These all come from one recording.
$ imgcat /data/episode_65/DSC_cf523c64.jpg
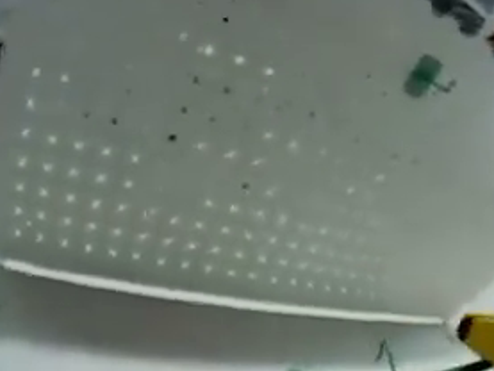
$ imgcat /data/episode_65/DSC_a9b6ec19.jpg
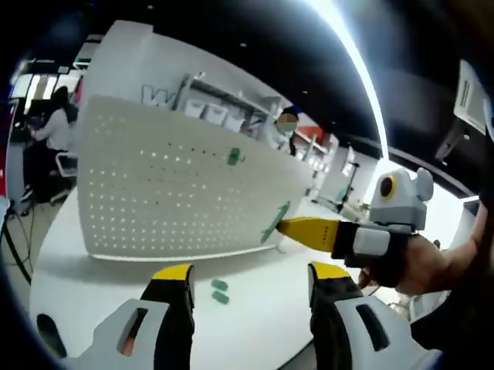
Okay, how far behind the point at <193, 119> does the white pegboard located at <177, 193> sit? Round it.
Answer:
The front-to-back separation from the point at <193, 119> back to the white pegboard located at <177, 193> is 5 centimetres.
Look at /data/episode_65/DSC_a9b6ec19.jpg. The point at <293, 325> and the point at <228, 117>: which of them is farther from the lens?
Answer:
When the point at <293, 325> and the point at <228, 117> are compared by camera distance, the farther is the point at <228, 117>.
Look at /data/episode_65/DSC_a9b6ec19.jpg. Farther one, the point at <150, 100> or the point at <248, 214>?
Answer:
Checking the point at <150, 100> against the point at <248, 214>, the farther from the camera turns out to be the point at <150, 100>.
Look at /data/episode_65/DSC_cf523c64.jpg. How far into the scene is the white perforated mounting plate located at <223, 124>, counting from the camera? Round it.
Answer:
The distance between the lens and the white perforated mounting plate located at <223, 124> is 32 centimetres.
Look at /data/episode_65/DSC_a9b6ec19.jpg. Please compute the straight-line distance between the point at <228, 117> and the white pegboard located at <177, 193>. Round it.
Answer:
The estimated distance from the white pegboard located at <177, 193> to the point at <228, 117> is 216 centimetres.
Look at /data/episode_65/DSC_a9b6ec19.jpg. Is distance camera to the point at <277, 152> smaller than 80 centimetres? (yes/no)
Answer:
Yes.
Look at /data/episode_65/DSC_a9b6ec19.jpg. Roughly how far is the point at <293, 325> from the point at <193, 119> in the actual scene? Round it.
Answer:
The point at <293, 325> and the point at <193, 119> are 53 centimetres apart.
